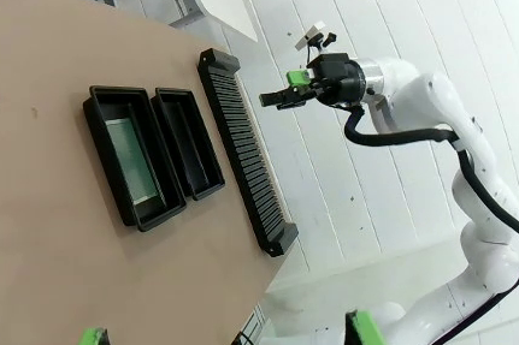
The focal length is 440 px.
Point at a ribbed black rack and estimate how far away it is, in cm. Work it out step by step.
Pixel: (275, 233)
Edge pixels: (212, 49), (283, 252)
Span in the image = √((283 - 212)² + (252 - 49)²) = 215 px
Physical span ≈ 46.5 cm
Depth = focal length · physical span / span in the image = 440 · 46.5 / 215 = 95.2 cm
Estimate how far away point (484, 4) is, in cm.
169.9
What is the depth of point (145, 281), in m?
0.531
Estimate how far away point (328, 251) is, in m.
2.135
